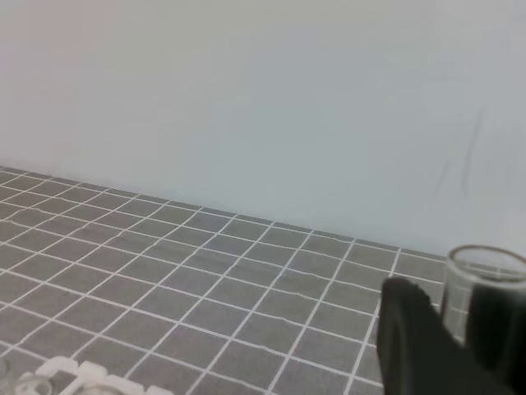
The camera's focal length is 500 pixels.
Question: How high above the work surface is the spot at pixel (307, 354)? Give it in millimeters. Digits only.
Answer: 0

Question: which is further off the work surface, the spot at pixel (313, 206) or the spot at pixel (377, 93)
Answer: spot at pixel (377, 93)

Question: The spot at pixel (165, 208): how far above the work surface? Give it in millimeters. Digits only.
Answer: 0

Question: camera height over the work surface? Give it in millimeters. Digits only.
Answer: 250

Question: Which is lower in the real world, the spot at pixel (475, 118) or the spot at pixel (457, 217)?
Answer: spot at pixel (457, 217)

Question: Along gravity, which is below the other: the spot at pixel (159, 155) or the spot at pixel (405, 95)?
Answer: spot at pixel (159, 155)

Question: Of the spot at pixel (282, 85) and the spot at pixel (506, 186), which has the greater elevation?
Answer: spot at pixel (282, 85)

